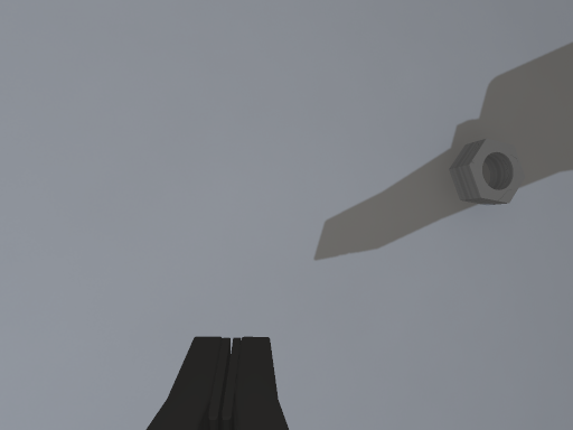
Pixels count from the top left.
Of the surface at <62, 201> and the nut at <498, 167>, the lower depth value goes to the surface at <62, 201>.
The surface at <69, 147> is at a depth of 15.3 cm.
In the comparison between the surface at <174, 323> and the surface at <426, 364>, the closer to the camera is the surface at <174, 323>.
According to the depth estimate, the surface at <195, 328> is 16.3 cm from the camera.
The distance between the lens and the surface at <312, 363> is 17.6 cm.
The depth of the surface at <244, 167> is 17.1 cm.
